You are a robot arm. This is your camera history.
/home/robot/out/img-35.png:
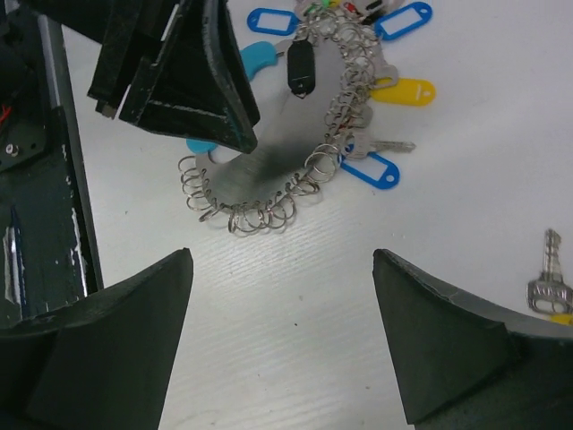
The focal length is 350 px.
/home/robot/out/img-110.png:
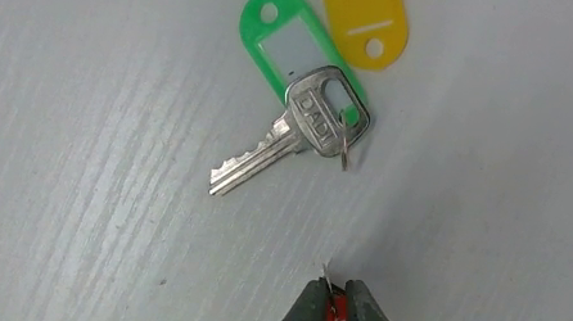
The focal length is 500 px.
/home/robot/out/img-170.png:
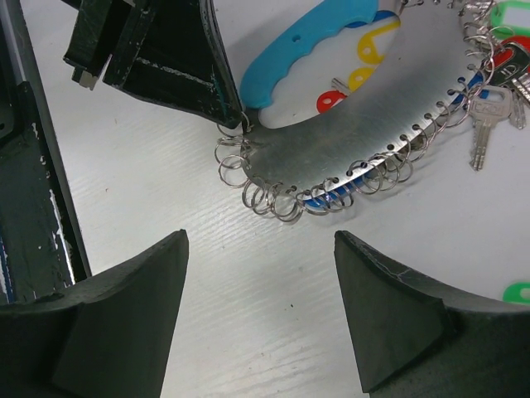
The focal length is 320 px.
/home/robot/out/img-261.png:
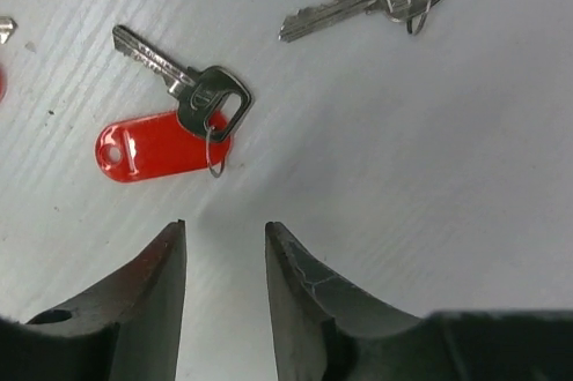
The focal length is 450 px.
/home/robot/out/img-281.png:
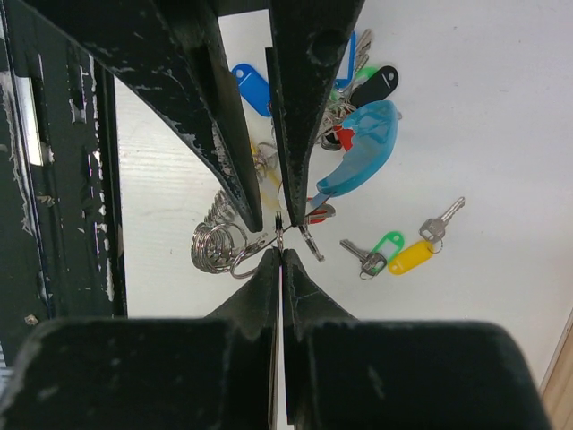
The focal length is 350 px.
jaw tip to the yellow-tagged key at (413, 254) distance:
23.4 centimetres
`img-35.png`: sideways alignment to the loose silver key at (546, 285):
15.9 centimetres right
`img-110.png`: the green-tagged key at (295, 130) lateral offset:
1.2 centimetres left
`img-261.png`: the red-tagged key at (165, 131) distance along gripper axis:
3.0 centimetres
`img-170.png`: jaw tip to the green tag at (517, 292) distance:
14.6 centimetres
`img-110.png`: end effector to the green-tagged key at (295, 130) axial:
3.6 centimetres
